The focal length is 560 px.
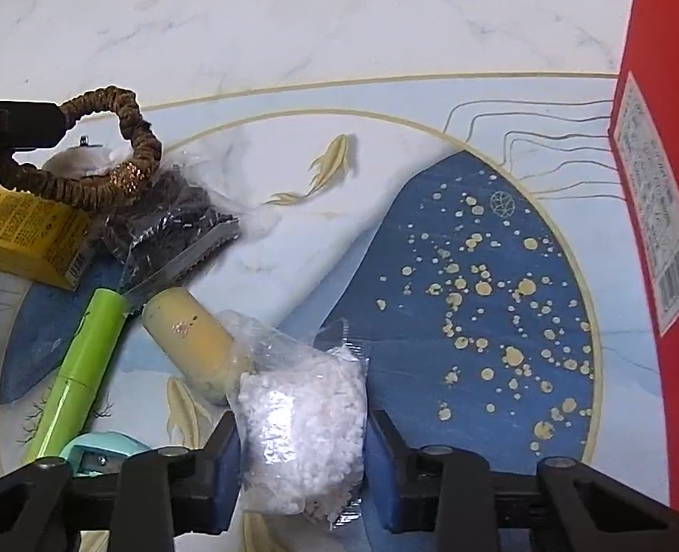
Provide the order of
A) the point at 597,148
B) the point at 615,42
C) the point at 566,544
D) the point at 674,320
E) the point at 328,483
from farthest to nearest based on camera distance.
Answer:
the point at 615,42 > the point at 597,148 > the point at 674,320 > the point at 328,483 > the point at 566,544

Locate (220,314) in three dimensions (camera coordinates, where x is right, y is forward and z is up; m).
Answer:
(-0.046, 0.215, -0.015)

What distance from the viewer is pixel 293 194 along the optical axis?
0.243 m

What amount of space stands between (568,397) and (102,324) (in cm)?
17.5

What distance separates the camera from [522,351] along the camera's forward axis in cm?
19.0

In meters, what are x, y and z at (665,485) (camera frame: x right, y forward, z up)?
(0.111, 0.155, -0.069)

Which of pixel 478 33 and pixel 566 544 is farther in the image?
pixel 478 33

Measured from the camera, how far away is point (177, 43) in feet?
1.083

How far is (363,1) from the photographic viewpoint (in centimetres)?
32.3

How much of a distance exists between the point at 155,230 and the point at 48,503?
0.152 metres

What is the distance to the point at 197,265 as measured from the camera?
0.230 meters

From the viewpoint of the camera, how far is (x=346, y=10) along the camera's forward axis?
318 mm

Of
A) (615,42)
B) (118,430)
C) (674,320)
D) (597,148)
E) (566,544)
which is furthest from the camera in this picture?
(615,42)

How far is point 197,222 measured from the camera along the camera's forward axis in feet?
0.721

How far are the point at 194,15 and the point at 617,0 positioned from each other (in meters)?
0.282

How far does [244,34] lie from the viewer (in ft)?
1.050

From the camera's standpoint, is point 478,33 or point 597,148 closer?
point 597,148

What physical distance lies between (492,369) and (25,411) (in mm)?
188

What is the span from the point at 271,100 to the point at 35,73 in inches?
8.16

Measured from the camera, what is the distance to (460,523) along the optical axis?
72mm

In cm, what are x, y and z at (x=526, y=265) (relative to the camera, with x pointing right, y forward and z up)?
(7.2, 20.8, 0.4)

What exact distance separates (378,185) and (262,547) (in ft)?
0.500

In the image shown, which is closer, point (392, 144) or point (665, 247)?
point (665, 247)
